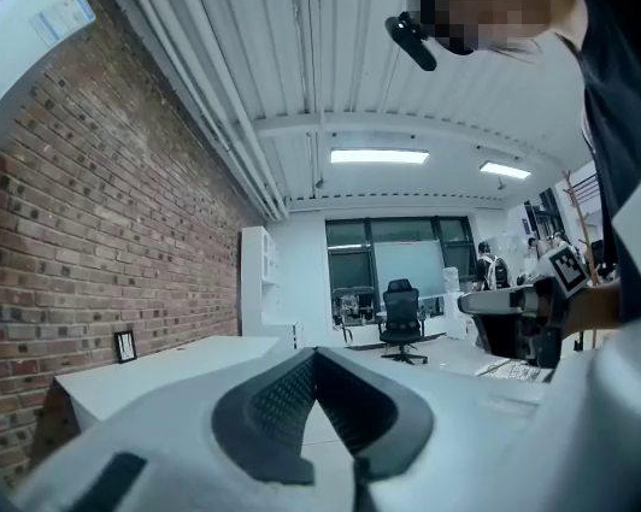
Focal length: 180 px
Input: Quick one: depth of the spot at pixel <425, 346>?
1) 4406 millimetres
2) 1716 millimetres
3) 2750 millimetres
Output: 3
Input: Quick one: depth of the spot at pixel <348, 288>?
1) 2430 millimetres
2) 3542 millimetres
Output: 2
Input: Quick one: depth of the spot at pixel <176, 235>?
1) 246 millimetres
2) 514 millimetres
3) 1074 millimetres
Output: 3
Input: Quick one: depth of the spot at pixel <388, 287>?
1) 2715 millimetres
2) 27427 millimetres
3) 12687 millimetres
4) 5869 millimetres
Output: 1
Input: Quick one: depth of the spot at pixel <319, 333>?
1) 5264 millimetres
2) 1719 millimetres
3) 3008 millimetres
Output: 3
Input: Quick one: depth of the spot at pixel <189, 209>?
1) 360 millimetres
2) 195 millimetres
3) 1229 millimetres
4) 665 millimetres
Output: 3
